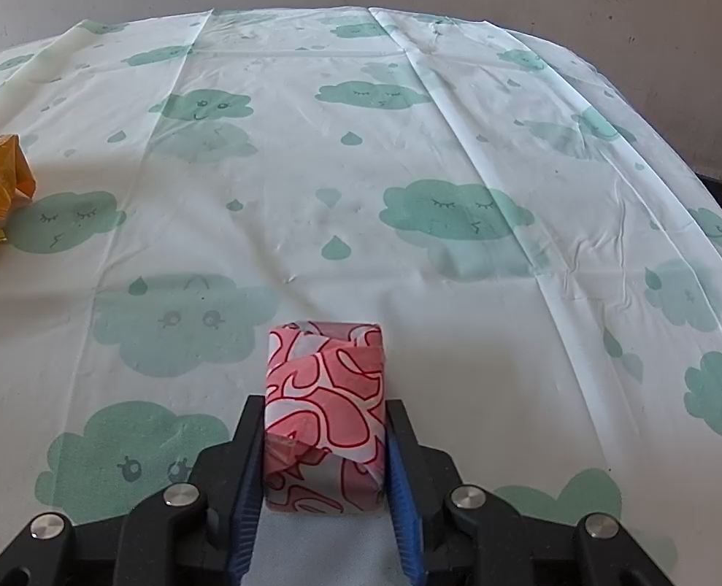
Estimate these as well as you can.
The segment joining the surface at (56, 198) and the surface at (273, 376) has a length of 16.2 cm.
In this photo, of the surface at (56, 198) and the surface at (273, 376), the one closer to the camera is the surface at (273, 376).
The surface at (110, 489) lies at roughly 10.5 cm from the camera.
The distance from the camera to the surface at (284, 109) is 24.7 cm.
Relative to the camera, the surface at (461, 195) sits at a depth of 20.7 cm.
